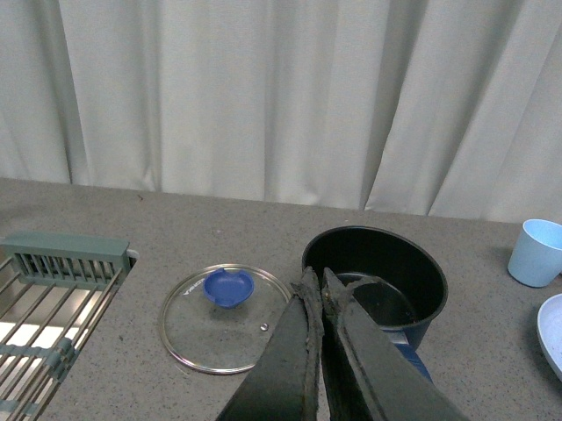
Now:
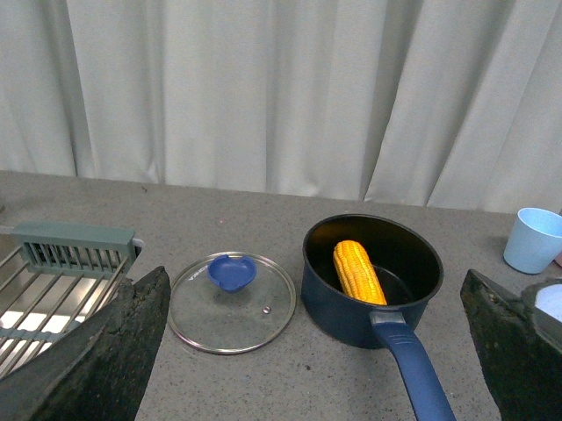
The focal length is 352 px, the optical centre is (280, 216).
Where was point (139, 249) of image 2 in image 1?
[133, 260]
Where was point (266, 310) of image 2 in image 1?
[263, 327]
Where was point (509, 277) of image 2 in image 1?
[514, 290]
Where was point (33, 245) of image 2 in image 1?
[25, 255]
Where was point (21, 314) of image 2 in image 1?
[13, 325]
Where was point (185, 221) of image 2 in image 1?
[181, 231]
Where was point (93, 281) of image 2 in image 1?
[87, 292]
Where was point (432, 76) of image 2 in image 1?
[435, 84]
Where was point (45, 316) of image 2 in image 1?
[37, 327]
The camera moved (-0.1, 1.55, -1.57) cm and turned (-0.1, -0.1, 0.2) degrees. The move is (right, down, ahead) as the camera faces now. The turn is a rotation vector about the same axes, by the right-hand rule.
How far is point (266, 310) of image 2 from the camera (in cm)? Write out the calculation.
Same point in image 1: (263, 327)
Lens distortion: small
Corrected for the turn = (263, 327) rotated by (0.1, 0.1, -0.2) degrees = (264, 326)
Parallax in y = 326 - 310 = 16 px
Pixels from centre = 326 - 216 = 110 px
Depth = (focal length * move down - pixels from centre * move ahead) / parallax = (352 * 1.55 - 110 * (-1.57)) / 16 = (545.6 - (-172.7)) / 16 = 718.3 / 16 = 44.9 cm
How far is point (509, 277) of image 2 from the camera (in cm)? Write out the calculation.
Same point in image 1: (514, 290)
Lens distortion: small
Corrected for the turn = (514, 290) rotated by (0.1, 0.1, -0.2) degrees = (515, 289)
Parallax in y = 289 - 277 = 12 px
Pixels from centre = 289 - 216 = 73 px
Depth = (focal length * move down - pixels from centre * move ahead) / parallax = (352 * 1.55 - 73 * (-1.57)) / 12 = (545.6 - (-114.61)) / 12 = 660.21 / 12 = 55.0 cm
